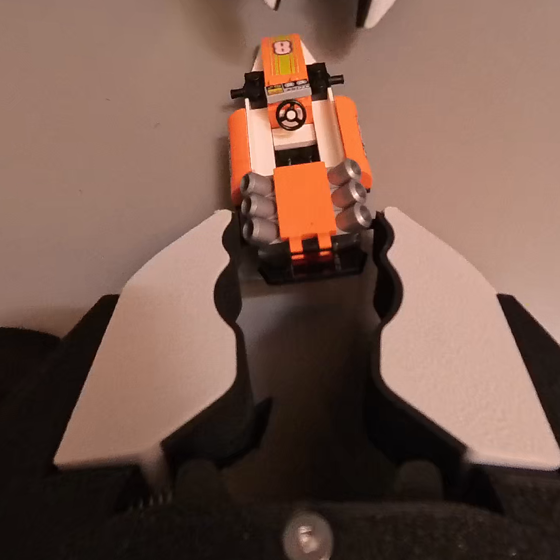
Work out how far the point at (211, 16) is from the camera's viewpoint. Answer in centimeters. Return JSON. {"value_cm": 18.5}
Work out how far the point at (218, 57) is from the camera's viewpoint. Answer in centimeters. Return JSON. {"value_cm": 17.9}
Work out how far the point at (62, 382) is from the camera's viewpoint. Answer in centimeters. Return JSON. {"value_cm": 7.8}
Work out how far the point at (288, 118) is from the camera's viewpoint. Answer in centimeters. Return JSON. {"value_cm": 14.5}
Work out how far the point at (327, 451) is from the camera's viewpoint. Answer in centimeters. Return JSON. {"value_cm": 13.8}
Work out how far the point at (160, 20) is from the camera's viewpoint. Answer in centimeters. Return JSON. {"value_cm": 18.8}
